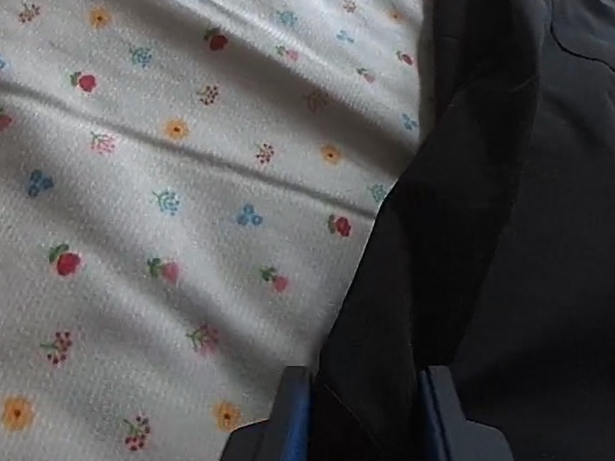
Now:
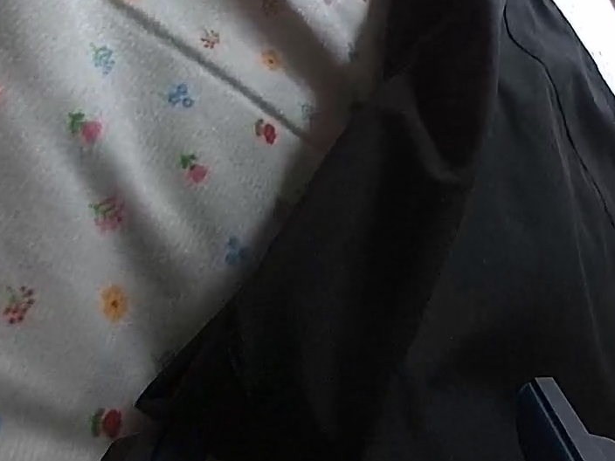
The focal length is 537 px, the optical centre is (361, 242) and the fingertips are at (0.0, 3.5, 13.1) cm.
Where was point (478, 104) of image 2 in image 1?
[522, 126]
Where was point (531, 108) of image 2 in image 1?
[599, 112]
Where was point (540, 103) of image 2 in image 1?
[609, 104]
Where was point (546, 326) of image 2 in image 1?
out of view
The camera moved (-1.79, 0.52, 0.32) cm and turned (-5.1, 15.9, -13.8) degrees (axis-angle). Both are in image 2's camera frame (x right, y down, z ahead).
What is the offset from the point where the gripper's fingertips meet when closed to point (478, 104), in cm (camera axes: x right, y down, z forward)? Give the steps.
Match in image 1: (522, 126)
Lens distortion: too large to triangulate
Estimated depth ≈ 15.7 cm
Right of the camera ≈ 3.6 cm
Down from the camera ≈ -4.2 cm
From the fingertips = (right, down, depth) − fingertips = (3.6, -4.2, 15.7) − (0.0, 3.5, 13.1) = (3.6, -7.7, 2.6) cm
Between the fingers? no
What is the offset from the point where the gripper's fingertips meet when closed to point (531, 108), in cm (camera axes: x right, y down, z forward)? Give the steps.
Match in image 1: (599, 112)
Lens distortion: too large to triangulate
Estimated depth ≈ 21.4 cm
Right of the camera ≈ 7.2 cm
Down from the camera ≈ -5.7 cm
From the fingertips = (right, down, depth) − fingertips = (7.2, -5.7, 21.4) − (0.0, 3.5, 13.1) = (7.2, -9.2, 8.3) cm
Between the fingers? no
